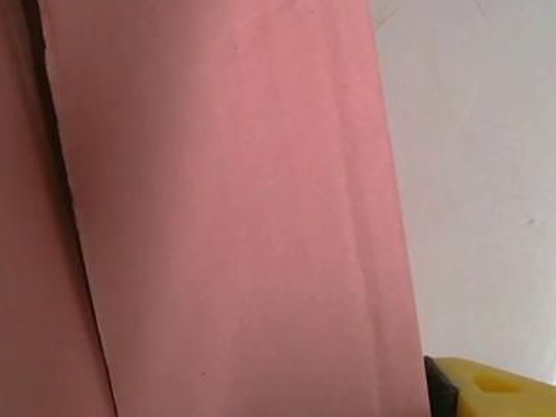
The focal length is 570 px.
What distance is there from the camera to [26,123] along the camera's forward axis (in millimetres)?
61

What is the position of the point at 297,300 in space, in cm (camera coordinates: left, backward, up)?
(-0.2, -6.7, -1.1)

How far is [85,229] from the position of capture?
64 mm

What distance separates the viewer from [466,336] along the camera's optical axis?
0.174 metres

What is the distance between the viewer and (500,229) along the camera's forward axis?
0.169 metres

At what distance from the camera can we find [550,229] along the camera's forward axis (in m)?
0.168

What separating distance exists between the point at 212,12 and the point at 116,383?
1.73 inches

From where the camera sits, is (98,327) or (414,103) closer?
(98,327)

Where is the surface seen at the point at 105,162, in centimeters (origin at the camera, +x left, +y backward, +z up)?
(1.9, -6.3, 0.5)

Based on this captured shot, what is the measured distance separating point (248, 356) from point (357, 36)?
0.130 feet

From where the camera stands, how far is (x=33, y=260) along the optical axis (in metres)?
0.061

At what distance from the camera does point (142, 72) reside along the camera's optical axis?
62 mm

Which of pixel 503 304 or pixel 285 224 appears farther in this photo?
pixel 503 304

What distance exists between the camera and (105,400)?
66 millimetres

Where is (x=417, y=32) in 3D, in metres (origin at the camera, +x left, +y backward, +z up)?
(-0.041, -0.163, 0.052)

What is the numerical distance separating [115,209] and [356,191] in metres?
0.028

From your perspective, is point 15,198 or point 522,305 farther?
point 522,305

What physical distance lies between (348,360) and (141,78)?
0.135 feet

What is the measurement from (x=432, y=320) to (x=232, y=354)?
0.121 meters

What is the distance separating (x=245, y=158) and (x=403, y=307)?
0.026 metres

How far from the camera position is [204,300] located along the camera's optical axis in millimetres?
66
